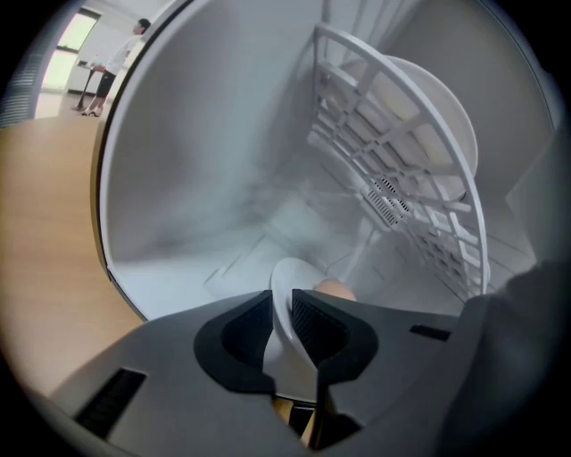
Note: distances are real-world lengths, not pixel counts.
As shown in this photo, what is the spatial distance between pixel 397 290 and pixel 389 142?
0.302 meters

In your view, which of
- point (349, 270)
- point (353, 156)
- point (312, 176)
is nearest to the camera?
point (353, 156)

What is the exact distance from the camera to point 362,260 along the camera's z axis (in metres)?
0.237

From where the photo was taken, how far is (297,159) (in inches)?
7.80

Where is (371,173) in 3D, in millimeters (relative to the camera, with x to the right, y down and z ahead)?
(117, -68, 154)

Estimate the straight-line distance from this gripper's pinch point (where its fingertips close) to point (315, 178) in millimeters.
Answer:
171

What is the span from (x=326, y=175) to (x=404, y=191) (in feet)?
0.392

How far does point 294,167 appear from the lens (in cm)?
20.6

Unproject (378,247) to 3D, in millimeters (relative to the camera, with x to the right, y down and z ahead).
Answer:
(183, 43, 226)

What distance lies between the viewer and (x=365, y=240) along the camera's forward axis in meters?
0.227

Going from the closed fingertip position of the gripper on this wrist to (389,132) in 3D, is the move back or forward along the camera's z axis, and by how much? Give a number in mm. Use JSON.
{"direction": "back", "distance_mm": 38}

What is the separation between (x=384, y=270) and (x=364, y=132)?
0.864 ft

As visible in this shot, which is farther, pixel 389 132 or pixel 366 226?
pixel 366 226

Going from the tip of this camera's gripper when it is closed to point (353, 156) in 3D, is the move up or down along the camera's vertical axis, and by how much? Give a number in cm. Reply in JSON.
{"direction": "up", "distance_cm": 14.4}

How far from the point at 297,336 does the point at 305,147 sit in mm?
231

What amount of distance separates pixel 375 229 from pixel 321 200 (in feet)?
0.378

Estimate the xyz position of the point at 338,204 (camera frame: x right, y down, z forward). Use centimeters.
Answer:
(9.4, -3.4, 21.8)

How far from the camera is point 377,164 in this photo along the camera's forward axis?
121mm

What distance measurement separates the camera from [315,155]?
199 millimetres

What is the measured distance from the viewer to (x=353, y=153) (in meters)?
0.147

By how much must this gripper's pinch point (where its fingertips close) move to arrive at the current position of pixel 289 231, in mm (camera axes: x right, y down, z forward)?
(3, -42, 129)

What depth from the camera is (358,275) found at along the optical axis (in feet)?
0.805

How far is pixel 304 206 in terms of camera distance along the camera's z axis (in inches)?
8.91

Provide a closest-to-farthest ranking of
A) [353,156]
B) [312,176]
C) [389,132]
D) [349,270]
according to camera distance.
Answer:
[389,132] → [353,156] → [312,176] → [349,270]

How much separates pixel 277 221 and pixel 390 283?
0.922 feet

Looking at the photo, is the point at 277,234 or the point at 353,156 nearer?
the point at 353,156
